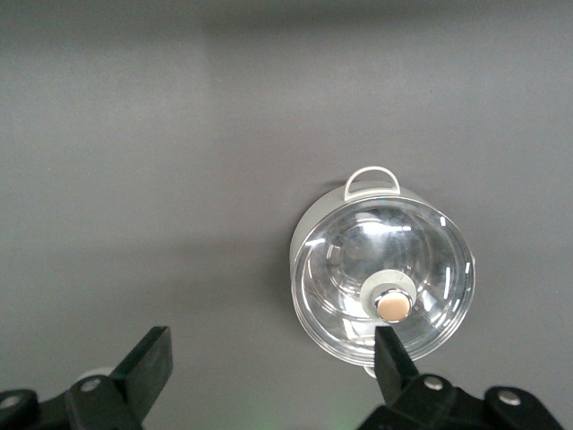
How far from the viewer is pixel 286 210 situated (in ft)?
1.869

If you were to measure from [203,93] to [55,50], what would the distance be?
0.232 meters

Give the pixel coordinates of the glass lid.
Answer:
(383, 278)

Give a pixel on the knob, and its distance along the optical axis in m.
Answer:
[392,306], 0.402 m

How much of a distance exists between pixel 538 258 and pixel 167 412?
728 mm

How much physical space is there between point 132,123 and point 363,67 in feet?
1.202

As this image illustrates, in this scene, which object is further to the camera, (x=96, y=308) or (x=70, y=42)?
(x=96, y=308)

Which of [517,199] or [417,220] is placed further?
[517,199]

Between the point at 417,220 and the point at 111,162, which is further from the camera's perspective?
the point at 111,162

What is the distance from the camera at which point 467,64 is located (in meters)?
0.515

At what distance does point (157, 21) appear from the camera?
510 millimetres

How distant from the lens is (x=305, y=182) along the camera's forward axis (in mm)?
559

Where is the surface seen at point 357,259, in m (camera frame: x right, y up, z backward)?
(0.110, -0.069, -0.557)

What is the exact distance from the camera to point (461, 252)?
457 millimetres

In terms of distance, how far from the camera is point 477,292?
0.597 m

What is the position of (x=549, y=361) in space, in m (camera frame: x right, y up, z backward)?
(0.472, -0.263, -0.623)

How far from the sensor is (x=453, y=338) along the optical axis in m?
0.618

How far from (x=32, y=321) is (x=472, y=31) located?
87.6 cm

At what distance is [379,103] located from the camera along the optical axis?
0.530 meters
